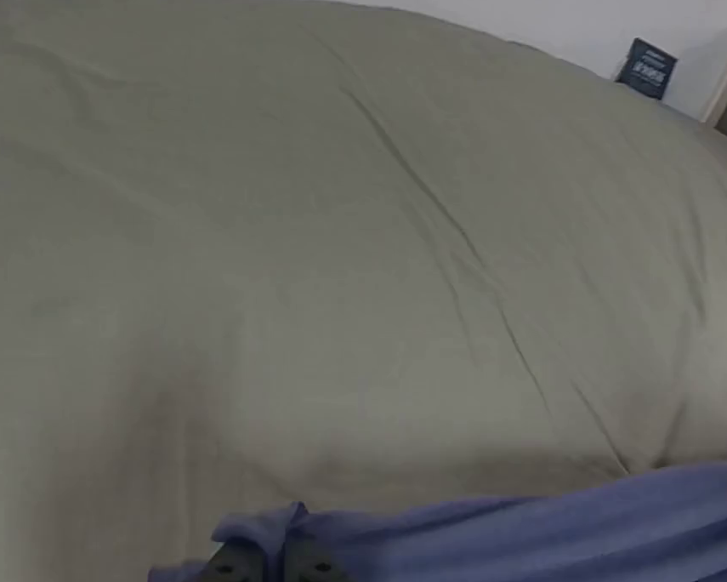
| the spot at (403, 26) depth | 30.9 in |
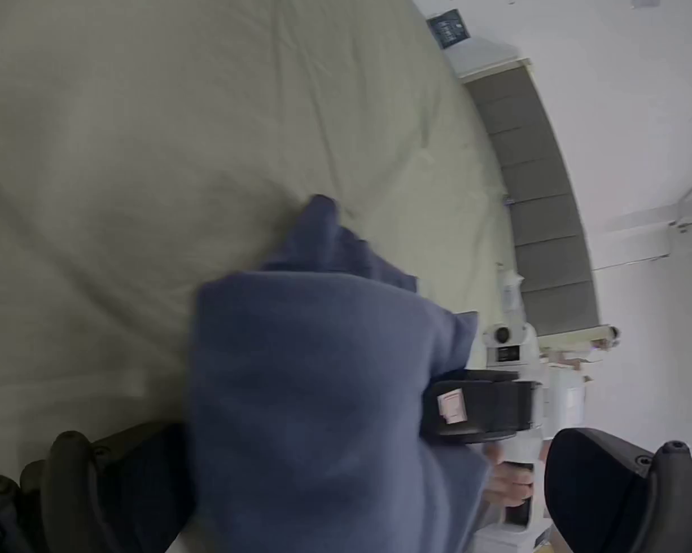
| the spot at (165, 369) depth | 3.3 in |
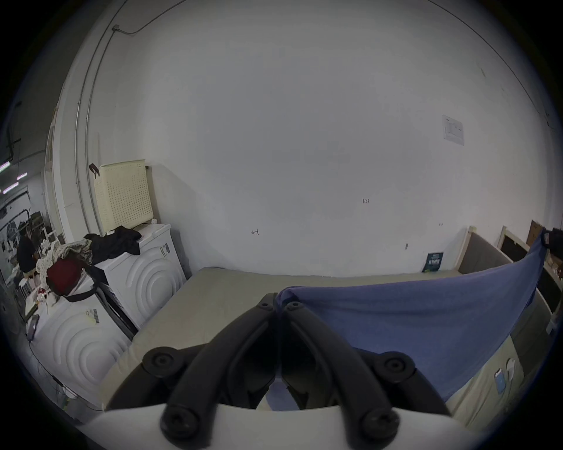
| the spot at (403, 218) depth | 32.1 in |
